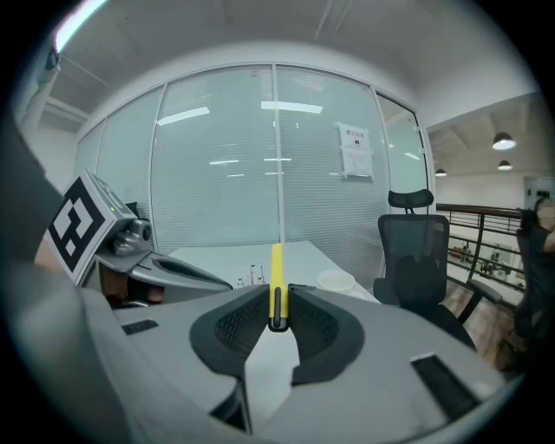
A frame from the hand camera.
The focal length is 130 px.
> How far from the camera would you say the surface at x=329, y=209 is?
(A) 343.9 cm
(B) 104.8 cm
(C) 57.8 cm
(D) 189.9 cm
(B)
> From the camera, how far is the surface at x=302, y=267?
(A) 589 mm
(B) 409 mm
(A)
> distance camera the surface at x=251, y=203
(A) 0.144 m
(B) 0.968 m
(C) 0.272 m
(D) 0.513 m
(B)
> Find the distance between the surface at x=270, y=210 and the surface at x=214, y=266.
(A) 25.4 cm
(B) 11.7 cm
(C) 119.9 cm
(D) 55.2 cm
(D)
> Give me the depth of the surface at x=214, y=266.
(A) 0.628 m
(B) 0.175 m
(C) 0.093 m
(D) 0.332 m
(A)
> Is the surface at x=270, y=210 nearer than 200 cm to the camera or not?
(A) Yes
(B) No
(A)
